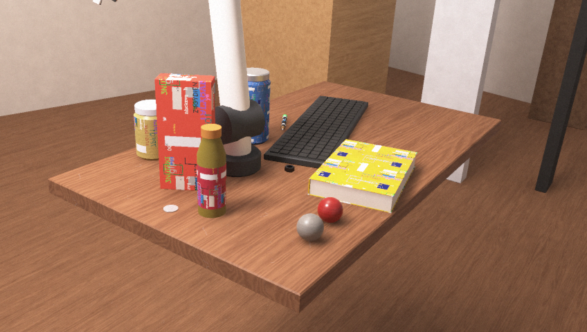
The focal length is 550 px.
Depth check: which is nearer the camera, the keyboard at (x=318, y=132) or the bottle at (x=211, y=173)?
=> the bottle
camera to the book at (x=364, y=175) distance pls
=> 948 mm
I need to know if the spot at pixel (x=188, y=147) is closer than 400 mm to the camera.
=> no
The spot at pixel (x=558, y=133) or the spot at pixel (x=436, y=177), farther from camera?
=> the spot at pixel (x=558, y=133)
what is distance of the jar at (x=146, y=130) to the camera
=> 1006 mm
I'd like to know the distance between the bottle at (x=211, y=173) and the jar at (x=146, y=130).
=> 252 mm
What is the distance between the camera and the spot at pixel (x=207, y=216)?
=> 846 mm
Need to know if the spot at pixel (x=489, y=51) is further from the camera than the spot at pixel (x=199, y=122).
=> yes
